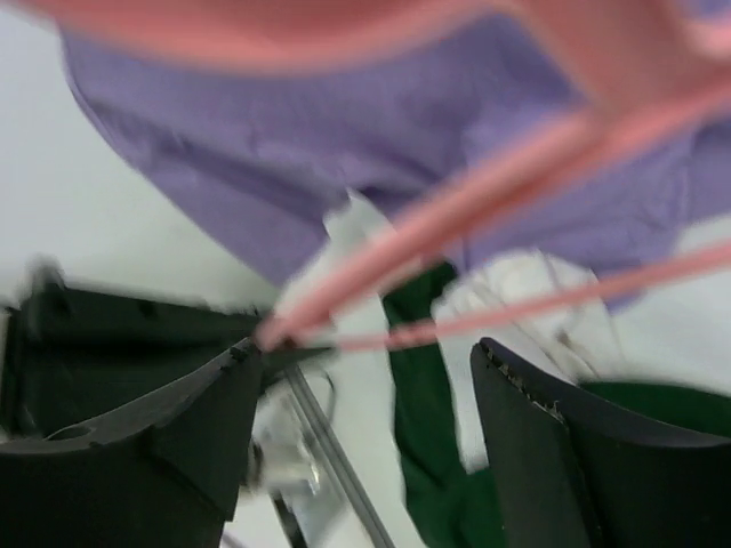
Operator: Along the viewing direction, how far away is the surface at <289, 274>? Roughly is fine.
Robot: 0.48 m
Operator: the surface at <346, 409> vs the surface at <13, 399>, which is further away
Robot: the surface at <346, 409>
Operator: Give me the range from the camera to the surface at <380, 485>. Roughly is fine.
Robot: 0.50 m
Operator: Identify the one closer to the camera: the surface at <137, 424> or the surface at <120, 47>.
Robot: the surface at <137, 424>
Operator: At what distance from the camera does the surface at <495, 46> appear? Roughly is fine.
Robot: 0.41 m
